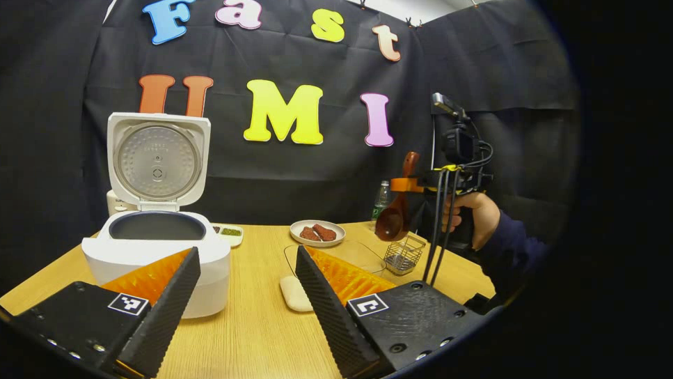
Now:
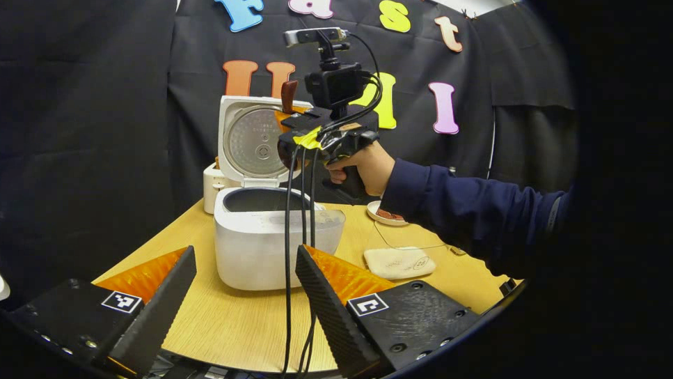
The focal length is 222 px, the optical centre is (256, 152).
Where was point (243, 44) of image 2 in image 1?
[164, 57]
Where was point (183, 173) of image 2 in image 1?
[99, 193]
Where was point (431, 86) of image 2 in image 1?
[363, 97]
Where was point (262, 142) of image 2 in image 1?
[154, 163]
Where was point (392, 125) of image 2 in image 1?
[318, 140]
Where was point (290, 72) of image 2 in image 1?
[208, 87]
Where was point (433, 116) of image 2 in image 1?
[365, 129]
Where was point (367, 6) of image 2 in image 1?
[299, 16]
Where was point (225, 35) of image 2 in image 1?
[146, 48]
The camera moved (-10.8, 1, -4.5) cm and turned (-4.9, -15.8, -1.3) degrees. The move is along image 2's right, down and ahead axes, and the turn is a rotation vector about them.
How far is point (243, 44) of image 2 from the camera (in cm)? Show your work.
Match in image 1: (164, 57)
Lens distortion: too large to triangulate
Depth by eye ≈ 91.6 cm
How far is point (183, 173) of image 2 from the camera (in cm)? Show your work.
Match in image 1: (99, 193)
Lens distortion: too large to triangulate
Depth by eye ≈ 96.8 cm
